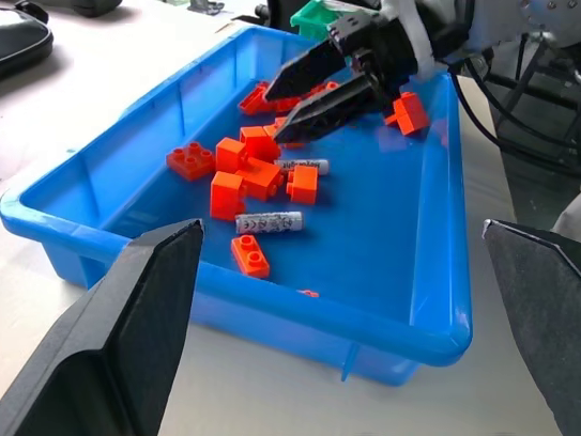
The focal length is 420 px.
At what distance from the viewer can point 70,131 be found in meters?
0.365

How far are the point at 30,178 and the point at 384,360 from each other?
0.201 metres

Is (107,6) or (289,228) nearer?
(289,228)

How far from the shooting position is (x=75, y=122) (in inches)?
14.93

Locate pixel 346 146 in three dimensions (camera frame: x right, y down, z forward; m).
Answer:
(0.052, -0.066, 0.390)

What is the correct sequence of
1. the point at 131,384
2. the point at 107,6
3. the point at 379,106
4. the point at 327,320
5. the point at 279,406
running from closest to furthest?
the point at 131,384 → the point at 327,320 → the point at 279,406 → the point at 379,106 → the point at 107,6

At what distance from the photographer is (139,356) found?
0.069 metres

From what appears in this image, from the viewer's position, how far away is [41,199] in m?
0.224

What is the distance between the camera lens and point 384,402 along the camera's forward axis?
0.702 ft

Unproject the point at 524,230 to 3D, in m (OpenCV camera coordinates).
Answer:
(0.051, 0.003, 0.089)

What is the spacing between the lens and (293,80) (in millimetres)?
362

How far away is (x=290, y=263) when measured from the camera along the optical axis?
272 mm

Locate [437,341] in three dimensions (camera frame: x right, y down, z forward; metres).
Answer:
(0.062, 0.053, 0.177)

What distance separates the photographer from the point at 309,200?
31.8 centimetres

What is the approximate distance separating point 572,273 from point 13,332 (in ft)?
0.802

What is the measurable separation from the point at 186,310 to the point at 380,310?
0.181m

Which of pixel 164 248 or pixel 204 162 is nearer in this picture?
pixel 164 248

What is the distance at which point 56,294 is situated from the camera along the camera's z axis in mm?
237

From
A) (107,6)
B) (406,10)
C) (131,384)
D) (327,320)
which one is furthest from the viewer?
(107,6)

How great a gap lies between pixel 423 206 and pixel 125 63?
1.235 feet

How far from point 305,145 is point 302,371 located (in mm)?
217

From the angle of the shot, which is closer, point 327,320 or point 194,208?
point 327,320

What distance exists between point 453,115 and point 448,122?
0.053 feet
